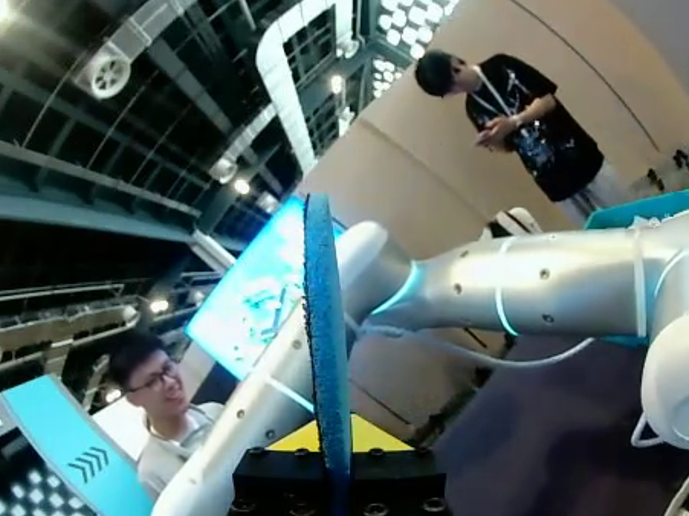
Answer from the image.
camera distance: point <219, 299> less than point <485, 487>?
Nope
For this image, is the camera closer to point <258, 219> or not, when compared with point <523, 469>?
Nope
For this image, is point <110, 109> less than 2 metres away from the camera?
Nope
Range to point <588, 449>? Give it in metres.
0.38
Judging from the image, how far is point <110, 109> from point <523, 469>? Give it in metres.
6.97
